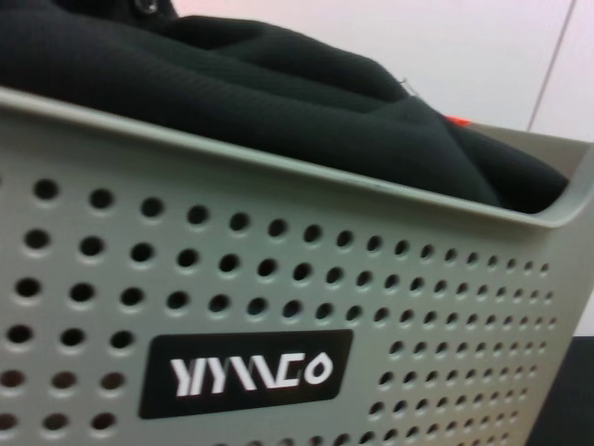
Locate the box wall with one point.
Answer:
(278, 279)

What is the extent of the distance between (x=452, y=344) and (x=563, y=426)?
0.312m

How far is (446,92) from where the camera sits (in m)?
0.463

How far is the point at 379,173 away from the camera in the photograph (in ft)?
0.505

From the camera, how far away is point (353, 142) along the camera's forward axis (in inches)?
5.76

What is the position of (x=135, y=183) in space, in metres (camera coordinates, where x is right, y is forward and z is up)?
(-0.034, 0.125, 0.009)

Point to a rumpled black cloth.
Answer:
[241,103]

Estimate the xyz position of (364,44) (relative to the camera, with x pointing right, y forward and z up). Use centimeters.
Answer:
(5.4, 41.6, 13.3)

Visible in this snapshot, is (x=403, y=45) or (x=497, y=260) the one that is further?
(x=403, y=45)

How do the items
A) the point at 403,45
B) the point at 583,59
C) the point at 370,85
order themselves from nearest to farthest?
the point at 370,85, the point at 403,45, the point at 583,59

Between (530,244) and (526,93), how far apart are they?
35.6 centimetres

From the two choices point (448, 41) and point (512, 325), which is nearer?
point (512, 325)

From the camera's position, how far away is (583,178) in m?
0.202

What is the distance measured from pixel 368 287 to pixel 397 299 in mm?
14

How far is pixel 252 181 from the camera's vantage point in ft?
0.445

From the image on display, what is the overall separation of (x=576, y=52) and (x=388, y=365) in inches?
18.17

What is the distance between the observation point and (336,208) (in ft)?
0.490

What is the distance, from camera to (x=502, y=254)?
0.192 metres

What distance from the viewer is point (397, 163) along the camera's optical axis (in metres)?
0.155
